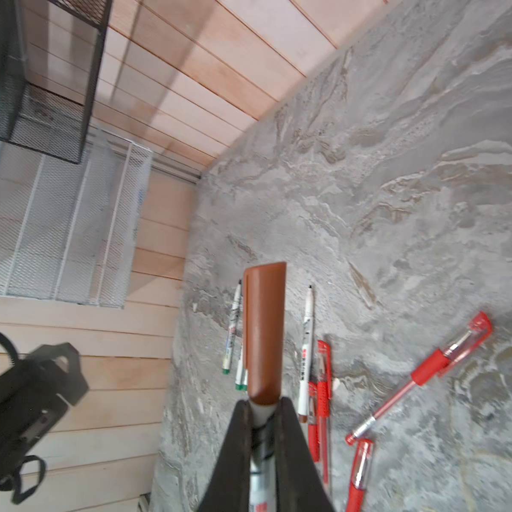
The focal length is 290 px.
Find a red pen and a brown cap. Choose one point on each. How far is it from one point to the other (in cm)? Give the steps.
Red pen: pixel (441, 361), depth: about 20.4 cm
Brown cap: pixel (265, 393), depth: about 8.2 cm
Offset in the image plane: about 13.1 cm
Depth offset = 20.4 - 8.2 = 12.2 cm
Total distance = sqrt(offset in the image plane^2 + depth offset^2) = sqrt(13.1^2 + 12.2^2) = 17.9 cm
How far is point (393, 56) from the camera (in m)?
0.30
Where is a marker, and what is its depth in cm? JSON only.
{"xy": [234, 322], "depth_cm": 46.5}
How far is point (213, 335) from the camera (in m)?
0.52
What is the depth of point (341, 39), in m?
0.41
